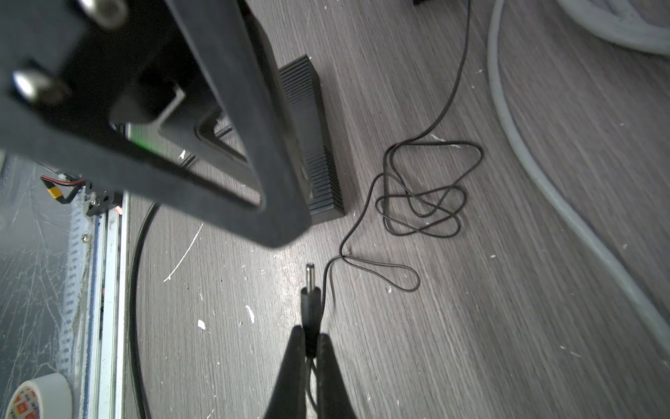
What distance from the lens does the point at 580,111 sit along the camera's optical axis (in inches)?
5.96

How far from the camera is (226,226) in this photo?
0.229 ft

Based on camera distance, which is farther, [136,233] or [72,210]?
[72,210]

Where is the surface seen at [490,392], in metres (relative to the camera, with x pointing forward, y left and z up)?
(0.143, -0.104, -0.103)

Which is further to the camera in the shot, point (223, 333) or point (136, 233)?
point (136, 233)

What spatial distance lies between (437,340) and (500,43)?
0.209 metres

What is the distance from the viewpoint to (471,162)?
17.0cm

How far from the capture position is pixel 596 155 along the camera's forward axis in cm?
14.4

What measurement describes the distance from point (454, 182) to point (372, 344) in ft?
0.410

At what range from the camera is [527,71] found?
16.7 centimetres

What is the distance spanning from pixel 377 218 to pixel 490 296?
0.087 metres

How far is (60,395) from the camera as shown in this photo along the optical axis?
0.889ft

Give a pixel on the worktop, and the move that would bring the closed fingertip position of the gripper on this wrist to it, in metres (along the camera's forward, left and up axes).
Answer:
(470, 326), offset (0.058, -0.099, -0.019)

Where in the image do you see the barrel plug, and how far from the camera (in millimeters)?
(309,291), 91 millimeters

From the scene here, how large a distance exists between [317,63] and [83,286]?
1.322 feet

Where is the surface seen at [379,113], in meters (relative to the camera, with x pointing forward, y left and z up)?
(0.204, -0.051, 0.080)

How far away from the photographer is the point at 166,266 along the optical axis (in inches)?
10.59

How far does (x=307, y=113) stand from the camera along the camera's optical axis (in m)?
0.200

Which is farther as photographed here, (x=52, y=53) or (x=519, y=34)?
(x=519, y=34)
